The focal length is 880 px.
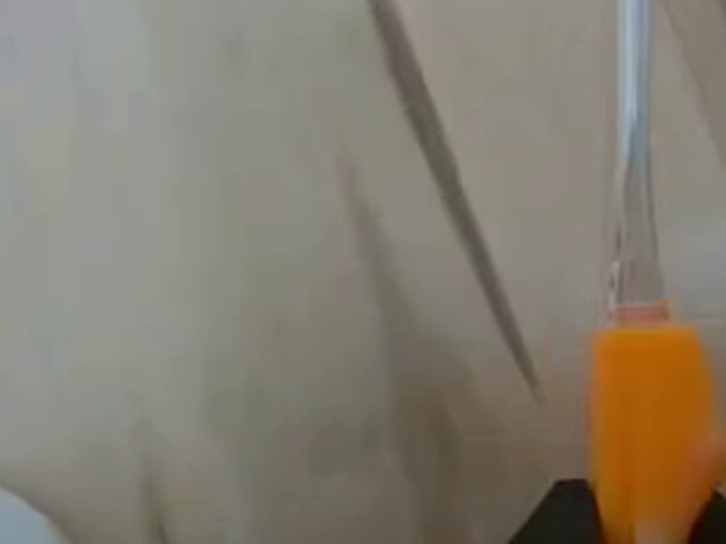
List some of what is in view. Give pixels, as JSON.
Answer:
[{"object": "clear blade", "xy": [648, 458]}]

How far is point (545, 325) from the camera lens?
0.376 feet

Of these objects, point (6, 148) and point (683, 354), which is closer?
point (683, 354)

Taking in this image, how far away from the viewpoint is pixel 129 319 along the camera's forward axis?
13.4cm

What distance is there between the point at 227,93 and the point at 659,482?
8.2 centimetres

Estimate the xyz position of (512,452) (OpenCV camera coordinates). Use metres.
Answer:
(0.020, 0.024, 0.113)

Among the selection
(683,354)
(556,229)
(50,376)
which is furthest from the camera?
(50,376)

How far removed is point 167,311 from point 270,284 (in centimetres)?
1.6

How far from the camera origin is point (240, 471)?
12.5 cm

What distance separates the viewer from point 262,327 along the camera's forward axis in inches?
5.01

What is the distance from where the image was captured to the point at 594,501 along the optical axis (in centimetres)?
9.4

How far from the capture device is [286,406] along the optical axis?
0.124 meters

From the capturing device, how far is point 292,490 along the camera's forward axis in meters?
0.122

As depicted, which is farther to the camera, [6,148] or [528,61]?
[6,148]

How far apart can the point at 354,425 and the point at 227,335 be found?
22 mm

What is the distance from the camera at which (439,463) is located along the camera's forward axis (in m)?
0.116

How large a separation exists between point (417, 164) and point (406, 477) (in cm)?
4.2

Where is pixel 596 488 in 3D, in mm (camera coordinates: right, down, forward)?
(27, 25, 97)
